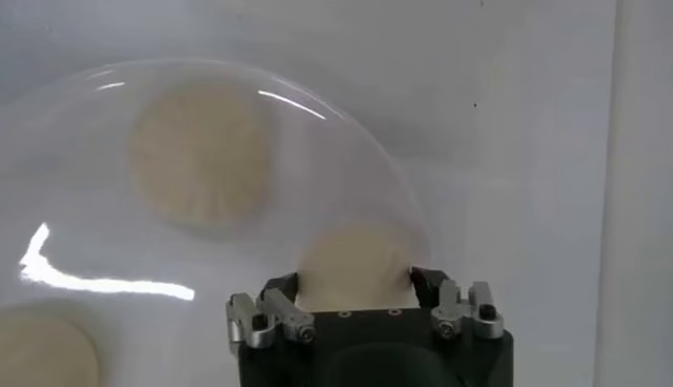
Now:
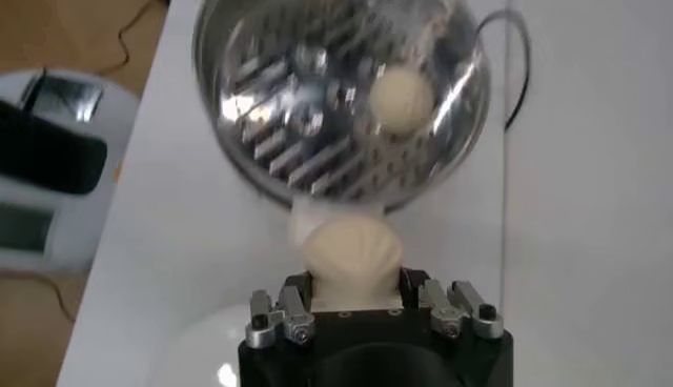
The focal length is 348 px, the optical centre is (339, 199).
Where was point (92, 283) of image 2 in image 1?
out of view
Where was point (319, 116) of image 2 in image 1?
out of view
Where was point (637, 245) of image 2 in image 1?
out of view
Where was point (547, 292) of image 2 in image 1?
out of view
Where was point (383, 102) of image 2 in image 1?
out of view
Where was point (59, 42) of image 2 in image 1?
out of view
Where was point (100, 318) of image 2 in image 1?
out of view
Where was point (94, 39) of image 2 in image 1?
out of view
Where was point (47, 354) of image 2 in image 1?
out of view
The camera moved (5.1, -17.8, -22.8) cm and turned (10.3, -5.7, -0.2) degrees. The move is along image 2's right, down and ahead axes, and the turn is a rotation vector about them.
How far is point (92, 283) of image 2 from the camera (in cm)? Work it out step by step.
Same point in image 1: out of view, so can't triangulate
Depth by eye ≈ 44.9 cm
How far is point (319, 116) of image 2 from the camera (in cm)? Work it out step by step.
Same point in image 1: out of view, so can't triangulate
Depth by eye ≈ 39.7 cm
